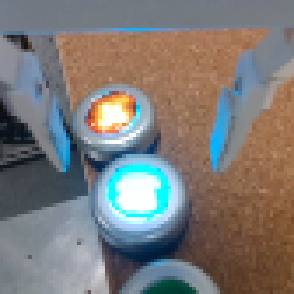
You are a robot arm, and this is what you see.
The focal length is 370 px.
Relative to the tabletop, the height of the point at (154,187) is 42 mm.
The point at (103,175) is 37 mm above the tabletop.
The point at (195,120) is 0 mm above the tabletop.
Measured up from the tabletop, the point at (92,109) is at 40 mm.
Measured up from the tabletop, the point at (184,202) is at 34 mm.
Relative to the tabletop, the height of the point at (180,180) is 36 mm.
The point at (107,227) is 35 mm above the tabletop.
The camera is 259 mm above the tabletop.
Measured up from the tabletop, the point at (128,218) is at 39 mm.
